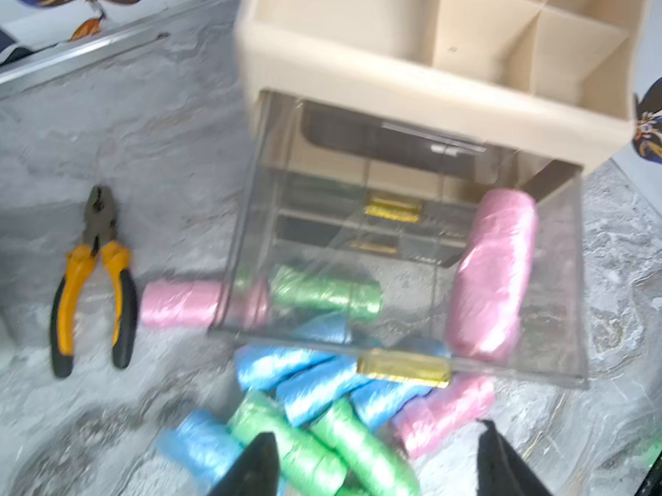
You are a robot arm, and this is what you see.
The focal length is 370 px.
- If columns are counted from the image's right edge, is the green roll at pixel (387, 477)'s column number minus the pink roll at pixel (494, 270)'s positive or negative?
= positive
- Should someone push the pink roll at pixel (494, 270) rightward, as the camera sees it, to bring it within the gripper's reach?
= no
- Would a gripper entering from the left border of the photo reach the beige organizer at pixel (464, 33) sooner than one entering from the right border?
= no
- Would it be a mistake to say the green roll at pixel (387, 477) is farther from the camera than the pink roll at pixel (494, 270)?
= no
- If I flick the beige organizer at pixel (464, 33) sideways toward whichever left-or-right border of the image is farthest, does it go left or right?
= left
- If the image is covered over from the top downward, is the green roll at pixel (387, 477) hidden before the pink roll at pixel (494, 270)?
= no
